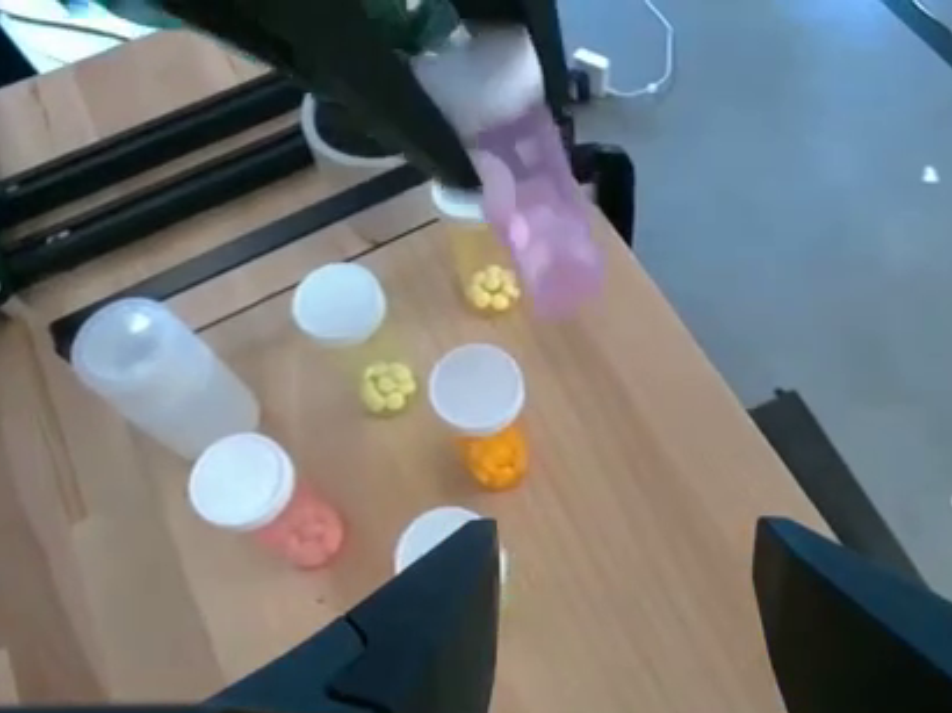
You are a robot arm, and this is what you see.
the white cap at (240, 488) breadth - 28 mm
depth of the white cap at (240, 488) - 198 mm
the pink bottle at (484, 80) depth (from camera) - 173 mm
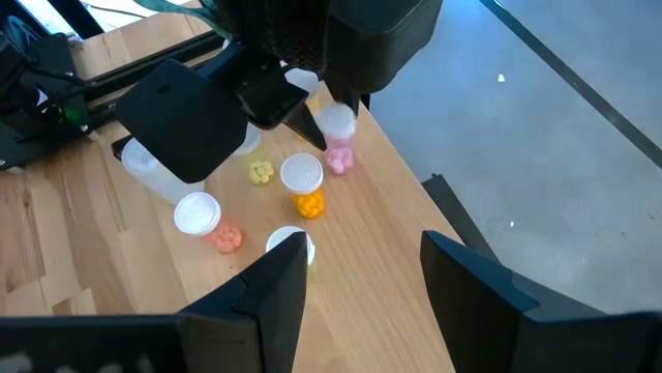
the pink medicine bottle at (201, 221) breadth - 22 mm
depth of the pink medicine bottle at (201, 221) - 197 mm
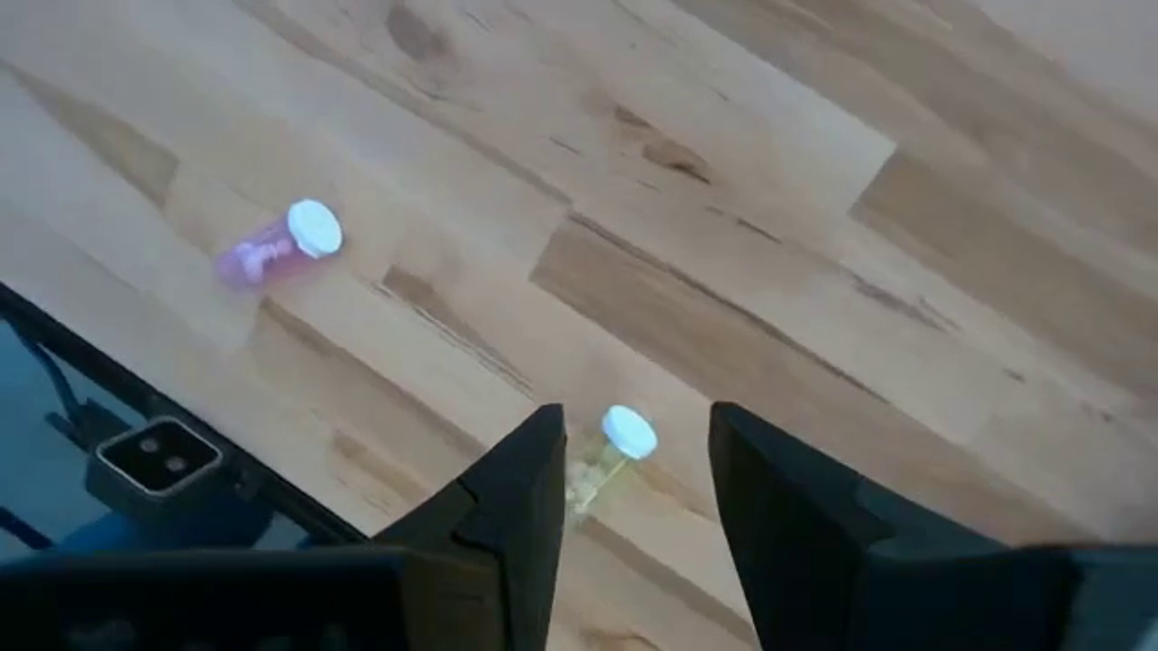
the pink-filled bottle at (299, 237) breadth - 25 mm
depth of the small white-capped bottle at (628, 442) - 260 mm
